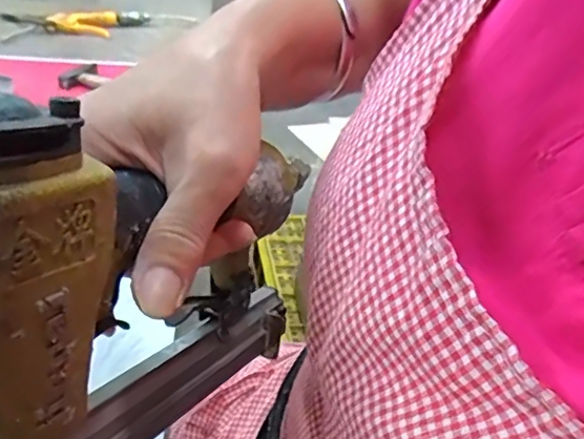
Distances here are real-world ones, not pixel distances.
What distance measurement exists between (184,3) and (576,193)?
4.840ft

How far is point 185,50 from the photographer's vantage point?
0.794 ft

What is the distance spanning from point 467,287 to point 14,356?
11.9 centimetres

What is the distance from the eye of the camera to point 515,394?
0.456ft

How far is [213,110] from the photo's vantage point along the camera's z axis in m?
0.226

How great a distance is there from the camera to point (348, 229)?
218 mm

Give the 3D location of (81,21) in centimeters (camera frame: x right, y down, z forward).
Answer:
(-39.1, -35.3, 114.2)

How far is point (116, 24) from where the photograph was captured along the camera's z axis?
3.817 ft

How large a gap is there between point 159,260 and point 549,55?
0.428 ft

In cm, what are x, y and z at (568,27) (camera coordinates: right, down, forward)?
(7.0, -4.7, 17.0)

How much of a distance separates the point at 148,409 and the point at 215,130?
0.126 metres

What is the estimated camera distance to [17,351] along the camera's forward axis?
151mm

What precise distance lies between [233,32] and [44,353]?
15.2 cm

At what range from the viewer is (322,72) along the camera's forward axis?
0.316 m

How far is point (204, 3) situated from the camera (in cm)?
155.2

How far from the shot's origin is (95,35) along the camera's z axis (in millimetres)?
1125

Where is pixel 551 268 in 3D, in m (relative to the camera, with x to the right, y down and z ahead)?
(0.067, 0.014, 0.162)
